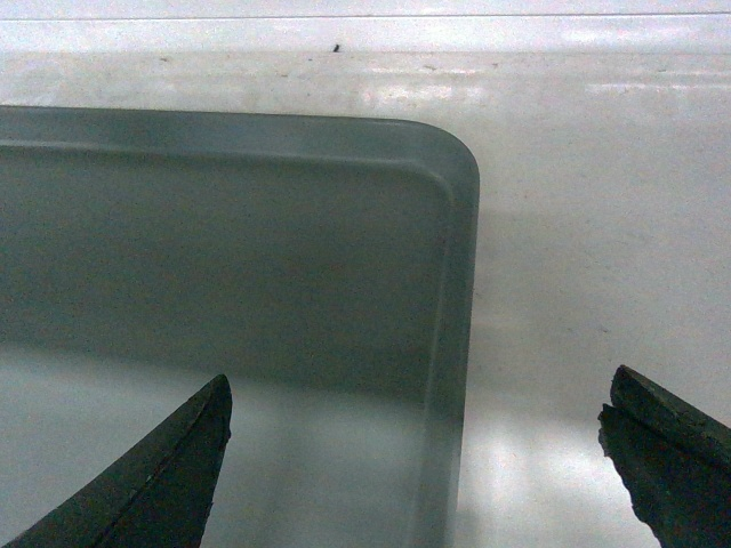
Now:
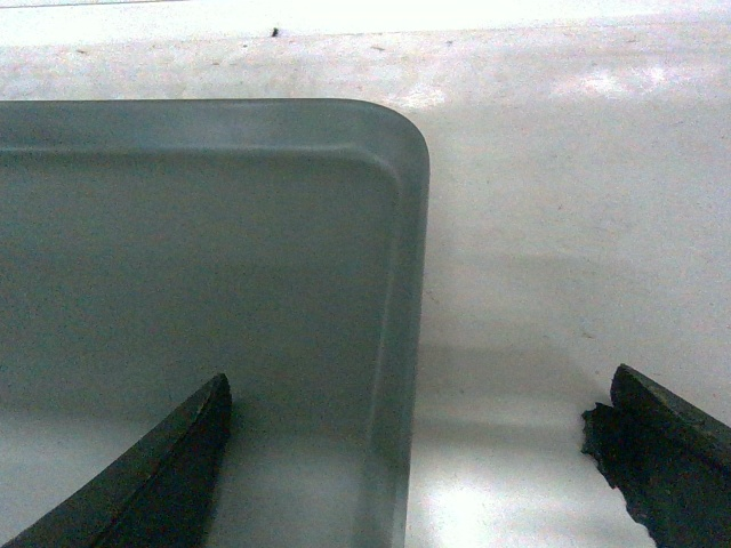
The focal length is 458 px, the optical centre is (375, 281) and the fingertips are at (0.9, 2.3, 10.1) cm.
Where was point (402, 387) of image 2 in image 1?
[453, 364]
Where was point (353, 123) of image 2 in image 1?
[413, 142]
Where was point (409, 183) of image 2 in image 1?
[461, 196]
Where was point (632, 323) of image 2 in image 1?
[643, 322]
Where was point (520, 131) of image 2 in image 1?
[555, 151]
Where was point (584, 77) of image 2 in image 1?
[616, 102]
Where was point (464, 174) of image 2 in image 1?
[505, 188]
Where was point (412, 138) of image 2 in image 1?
[465, 157]
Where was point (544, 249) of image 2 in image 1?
[571, 257]
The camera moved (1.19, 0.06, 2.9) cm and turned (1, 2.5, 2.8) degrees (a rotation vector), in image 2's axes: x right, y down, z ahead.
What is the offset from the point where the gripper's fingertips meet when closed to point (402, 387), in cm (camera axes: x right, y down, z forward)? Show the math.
In image 1: (453, 364)
Lens distortion: small
Without the rotation = (453, 364) rotated by (-1, -2.5, -2.8) degrees = (437, 368)
Shift in x = 437 - 402 = 35 px
Pixels from centre = 437 - 375 = 62 px
Depth = (focal length * move right - pixels from centre * move ahead) / shift = (458 * 1.19 - 62 * 2.9) / 35 = (545.02 - 179.8) / 35 = 365.22 / 35 = 10.4 cm
Right of the camera = (x - centre x) * depth / focal length = (402 - 375) * 10.4 / 458 = 0.6 cm
Down from the camera = (y - centre y) * depth / focal length = (387 - 281) * 10.4 / 458 = 2.4 cm
From the fingertips = (right, down, depth) - fingertips = (0.6, 2.4, 10.4) - (0.9, 2.3, 10.1) = (-0.3, 0.1, 0.3) cm
If I closed now, would that point be between the fingertips? yes
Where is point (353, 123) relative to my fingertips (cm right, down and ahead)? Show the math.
In image 1: (413, 142)
Lens distortion: small
Without the rotation = (413, 142) rotated by (-1, -2.5, -2.8) degrees = (386, 150)
Shift in x = 386 - 353 = 33 px
Pixels from centre = 386 - 375 = 11 px
Depth = (focal length * move right - pixels from centre * move ahead) / shift = (458 * 1.19 - 11 * 2.9) / 33 = (545.02 - 31.9) / 33 = 513.12 / 33 = 15.5 cm
Right of the camera = (x - centre x) * depth / focal length = (353 - 375) * 15.5 / 458 = -0.7 cm
Down from the camera = (y - centre y) * depth / focal length = (123 - 281) * 15.5 / 458 = -5.3 cm
From the fingertips = (right, down, depth) - fingertips = (-0.7, -5.3, 15.5) - (0.9, 2.3, 10.1) = (-1.6, -7.6, 5.4) cm
If I closed now, would that point be between the fingertips? no
